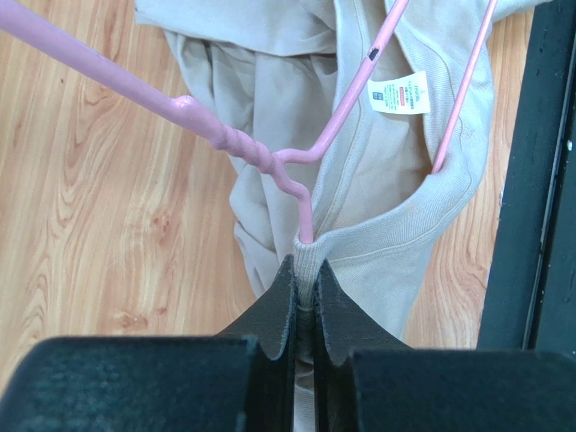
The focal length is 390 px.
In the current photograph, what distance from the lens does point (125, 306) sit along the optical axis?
1.153 ft

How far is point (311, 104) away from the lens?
0.289m

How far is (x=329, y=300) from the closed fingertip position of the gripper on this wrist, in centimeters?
4.9

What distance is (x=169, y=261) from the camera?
1.133 feet

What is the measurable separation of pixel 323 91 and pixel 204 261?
0.171m

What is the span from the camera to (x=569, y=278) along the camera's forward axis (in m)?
0.274

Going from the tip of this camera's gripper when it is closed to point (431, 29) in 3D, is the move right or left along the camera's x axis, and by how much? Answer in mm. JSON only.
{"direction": "right", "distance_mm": 74}

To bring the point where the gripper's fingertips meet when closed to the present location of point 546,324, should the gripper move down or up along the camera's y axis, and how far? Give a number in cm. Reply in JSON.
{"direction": "down", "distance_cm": 6.0}

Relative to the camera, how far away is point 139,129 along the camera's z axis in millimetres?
361

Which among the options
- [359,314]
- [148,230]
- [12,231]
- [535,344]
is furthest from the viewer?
[12,231]

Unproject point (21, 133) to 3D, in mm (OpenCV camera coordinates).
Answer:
(-257, -80, 389)

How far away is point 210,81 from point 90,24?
0.508 ft

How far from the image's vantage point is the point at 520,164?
0.955ft

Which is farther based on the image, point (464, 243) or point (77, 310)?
point (77, 310)

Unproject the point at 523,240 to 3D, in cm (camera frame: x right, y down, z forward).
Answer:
(18.1, 1.9, 28.7)

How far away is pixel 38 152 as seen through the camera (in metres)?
0.383

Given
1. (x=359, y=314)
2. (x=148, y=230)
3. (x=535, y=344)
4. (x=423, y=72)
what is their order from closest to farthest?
(x=359, y=314) → (x=423, y=72) → (x=535, y=344) → (x=148, y=230)

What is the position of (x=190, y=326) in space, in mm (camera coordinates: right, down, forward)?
(-83, 94, 337)

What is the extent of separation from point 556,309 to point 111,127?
40.2cm

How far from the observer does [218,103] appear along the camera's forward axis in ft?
1.036

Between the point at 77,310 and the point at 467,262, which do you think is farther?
the point at 77,310

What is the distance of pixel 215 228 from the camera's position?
1.110 feet

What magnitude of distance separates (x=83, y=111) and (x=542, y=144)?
400 millimetres

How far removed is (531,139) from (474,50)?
0.398 feet

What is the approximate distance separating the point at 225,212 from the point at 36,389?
30.7cm

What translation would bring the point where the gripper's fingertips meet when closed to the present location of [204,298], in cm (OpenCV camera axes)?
(-7.8, 5.0, 18.7)

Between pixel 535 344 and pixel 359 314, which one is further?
pixel 535 344
